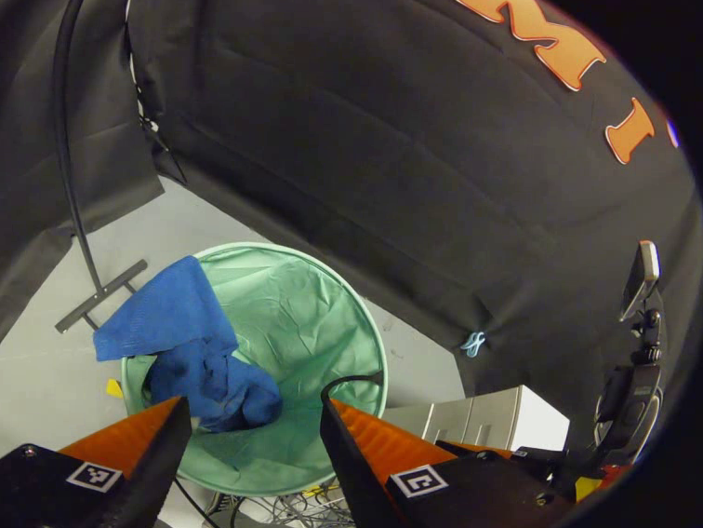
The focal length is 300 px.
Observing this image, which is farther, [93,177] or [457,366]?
[457,366]

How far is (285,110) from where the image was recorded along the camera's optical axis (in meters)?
0.610

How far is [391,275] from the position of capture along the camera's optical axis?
987 millimetres

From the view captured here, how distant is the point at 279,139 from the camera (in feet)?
2.219

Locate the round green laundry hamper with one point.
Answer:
(310,282)

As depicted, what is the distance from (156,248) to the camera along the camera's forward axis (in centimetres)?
69.2

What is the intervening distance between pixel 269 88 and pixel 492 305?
3.353 feet

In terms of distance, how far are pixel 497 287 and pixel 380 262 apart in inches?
16.67

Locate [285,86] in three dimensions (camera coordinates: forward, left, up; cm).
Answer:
(55.9, 11.5, 46.3)

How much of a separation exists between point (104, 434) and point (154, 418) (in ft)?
0.094

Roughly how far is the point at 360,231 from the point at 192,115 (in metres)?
0.605

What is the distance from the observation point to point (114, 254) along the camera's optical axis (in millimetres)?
610

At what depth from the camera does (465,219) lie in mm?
766

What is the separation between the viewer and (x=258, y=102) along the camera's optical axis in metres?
0.598

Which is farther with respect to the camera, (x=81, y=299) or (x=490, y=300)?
(x=490, y=300)

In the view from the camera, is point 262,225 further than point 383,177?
Yes

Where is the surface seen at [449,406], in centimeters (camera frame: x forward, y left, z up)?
(53.1, -22.5, -31.8)

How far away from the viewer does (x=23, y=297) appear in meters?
0.390

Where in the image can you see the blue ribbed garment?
(193, 357)
